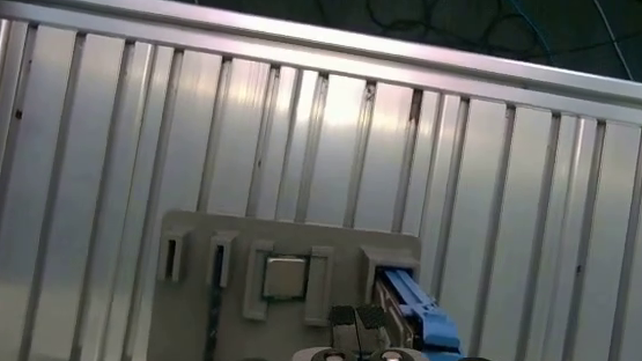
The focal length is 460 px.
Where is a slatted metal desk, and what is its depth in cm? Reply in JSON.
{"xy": [514, 214], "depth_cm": 38.3}
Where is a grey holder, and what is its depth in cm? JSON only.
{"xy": [305, 228], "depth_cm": 36.7}
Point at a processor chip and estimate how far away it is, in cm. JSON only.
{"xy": [285, 277], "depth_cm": 35.6}
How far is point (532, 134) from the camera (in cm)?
38.6
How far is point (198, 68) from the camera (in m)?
0.376
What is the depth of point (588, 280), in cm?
38.4
